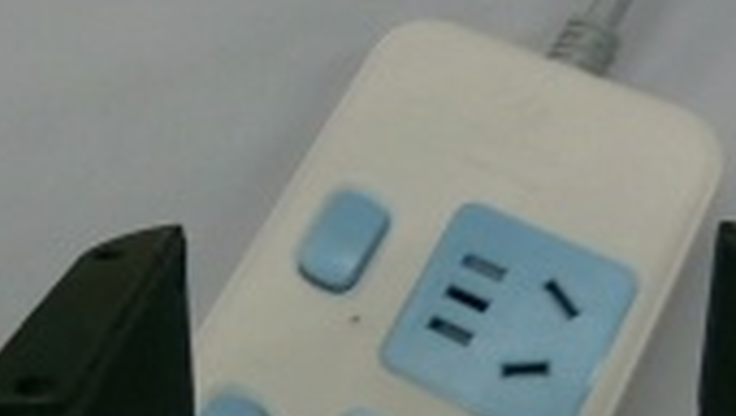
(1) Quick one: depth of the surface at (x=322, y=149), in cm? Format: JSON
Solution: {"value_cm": 17.8}
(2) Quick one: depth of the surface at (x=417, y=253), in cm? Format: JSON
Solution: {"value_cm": 16.6}
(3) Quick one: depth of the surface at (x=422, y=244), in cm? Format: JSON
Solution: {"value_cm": 16.7}
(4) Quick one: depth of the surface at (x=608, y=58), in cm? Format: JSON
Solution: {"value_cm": 18.9}
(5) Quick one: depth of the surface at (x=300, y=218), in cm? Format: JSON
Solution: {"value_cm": 17.3}
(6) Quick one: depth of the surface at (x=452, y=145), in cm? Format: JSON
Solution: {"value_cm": 17.4}
